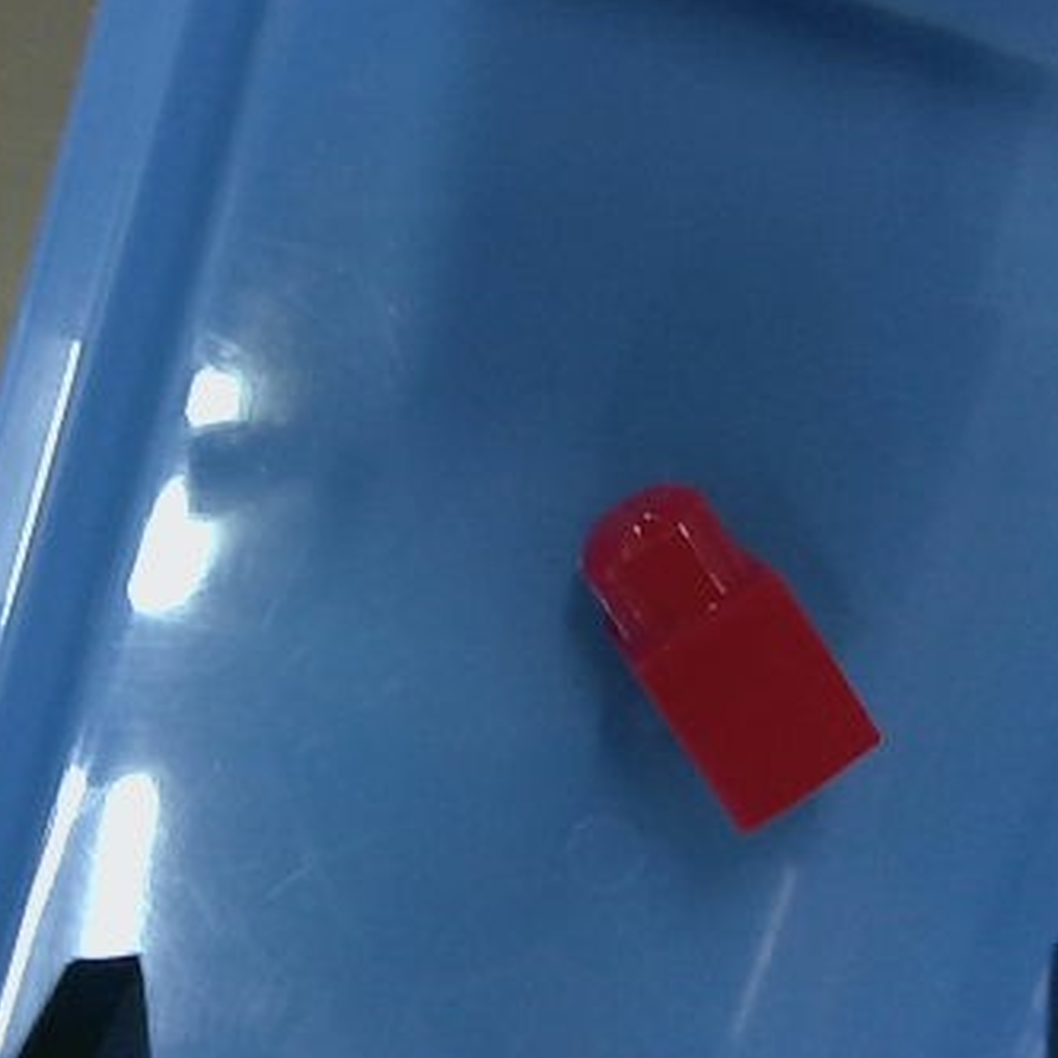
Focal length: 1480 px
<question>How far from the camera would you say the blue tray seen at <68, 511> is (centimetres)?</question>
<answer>About 24.6 cm.</answer>
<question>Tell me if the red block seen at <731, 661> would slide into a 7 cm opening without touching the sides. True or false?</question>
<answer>True.</answer>
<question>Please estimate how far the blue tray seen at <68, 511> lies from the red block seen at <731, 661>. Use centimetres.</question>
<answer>Straight line: 11.4 cm.</answer>
